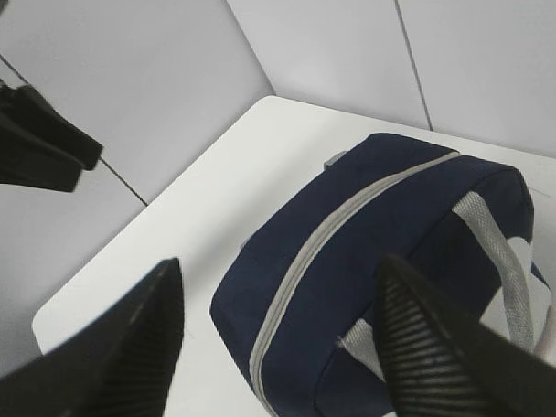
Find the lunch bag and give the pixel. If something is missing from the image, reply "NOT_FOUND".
(388, 234)

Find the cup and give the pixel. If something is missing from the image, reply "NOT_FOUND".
NOT_FOUND

